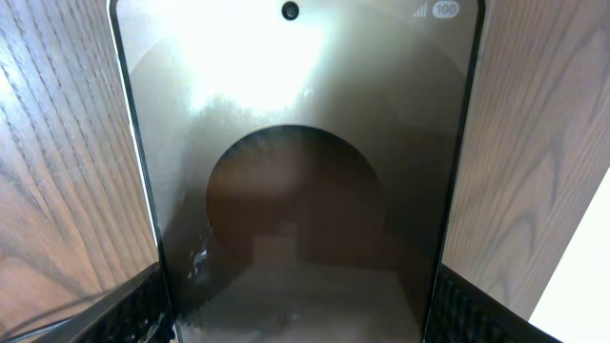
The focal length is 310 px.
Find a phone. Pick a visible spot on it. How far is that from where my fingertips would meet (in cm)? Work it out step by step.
Where the fingertips would meet: pixel (304, 281), depth ≈ 9.5 cm
Phone: pixel (297, 96), depth ≈ 7.2 cm
Ahead = object depth - fingertip depth = 7.2 - 9.5 = -2.3 cm
Right of the fingertips ≈ -0.1 cm
Down from the fingertips ≈ -5.1 cm
Straight-line distance = √(ahead² + right² + down²) = √((-2.3)² + (-0.1)² + (-5.1)²) = 5.6 cm
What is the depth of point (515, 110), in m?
0.266
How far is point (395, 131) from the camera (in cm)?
7.4
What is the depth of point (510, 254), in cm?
38.6
